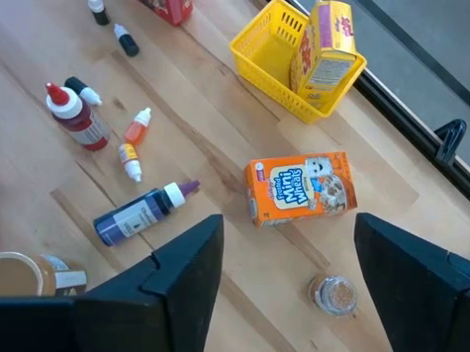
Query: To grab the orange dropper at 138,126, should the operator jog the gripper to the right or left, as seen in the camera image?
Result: Left.
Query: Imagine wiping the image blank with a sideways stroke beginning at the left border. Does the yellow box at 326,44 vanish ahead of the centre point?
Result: No.
